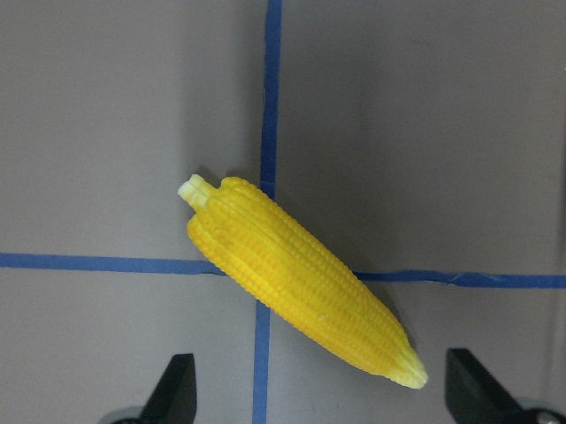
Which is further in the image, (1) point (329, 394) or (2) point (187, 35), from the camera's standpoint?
(1) point (329, 394)

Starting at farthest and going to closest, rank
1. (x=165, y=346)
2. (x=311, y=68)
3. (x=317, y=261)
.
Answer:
1. (x=165, y=346)
2. (x=311, y=68)
3. (x=317, y=261)

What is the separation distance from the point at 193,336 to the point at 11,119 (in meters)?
0.185

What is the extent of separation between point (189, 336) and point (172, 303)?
0.026 metres

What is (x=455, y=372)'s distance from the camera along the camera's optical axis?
136mm

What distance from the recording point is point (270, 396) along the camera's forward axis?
0.968ft

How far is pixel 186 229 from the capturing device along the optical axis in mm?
277

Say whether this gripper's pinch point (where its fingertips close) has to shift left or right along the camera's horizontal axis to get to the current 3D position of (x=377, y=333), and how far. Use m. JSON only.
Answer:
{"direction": "right", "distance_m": 0.043}

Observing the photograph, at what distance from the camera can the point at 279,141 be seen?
271 mm

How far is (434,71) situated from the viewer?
27.0 cm

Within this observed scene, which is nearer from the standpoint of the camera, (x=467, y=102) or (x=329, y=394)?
(x=467, y=102)

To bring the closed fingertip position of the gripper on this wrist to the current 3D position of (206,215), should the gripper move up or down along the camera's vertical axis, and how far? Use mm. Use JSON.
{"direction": "up", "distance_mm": 57}

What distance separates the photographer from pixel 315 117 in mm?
270

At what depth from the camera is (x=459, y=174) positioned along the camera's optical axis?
11.01 inches

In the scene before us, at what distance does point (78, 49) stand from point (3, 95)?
5.7 centimetres

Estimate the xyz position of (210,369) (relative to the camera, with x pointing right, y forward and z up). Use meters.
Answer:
(-0.053, 0.291, -0.111)

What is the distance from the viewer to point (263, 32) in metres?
0.261

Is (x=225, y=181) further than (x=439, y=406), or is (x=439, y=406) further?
(x=439, y=406)

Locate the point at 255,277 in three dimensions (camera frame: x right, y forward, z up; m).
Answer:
(-0.017, 0.237, -0.037)

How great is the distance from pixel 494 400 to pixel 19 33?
31.1cm

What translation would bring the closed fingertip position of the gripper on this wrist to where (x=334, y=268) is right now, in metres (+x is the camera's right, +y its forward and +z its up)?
(0.017, 0.087, 0.025)

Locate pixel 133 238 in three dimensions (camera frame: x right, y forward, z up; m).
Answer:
(-0.102, 0.276, -0.016)

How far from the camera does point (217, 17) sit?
25.9 cm

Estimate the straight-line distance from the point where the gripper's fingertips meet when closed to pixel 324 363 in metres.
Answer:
0.143

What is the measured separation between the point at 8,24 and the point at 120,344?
0.219 meters

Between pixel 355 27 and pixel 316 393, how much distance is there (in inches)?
9.96

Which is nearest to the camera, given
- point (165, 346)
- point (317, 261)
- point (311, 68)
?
point (317, 261)
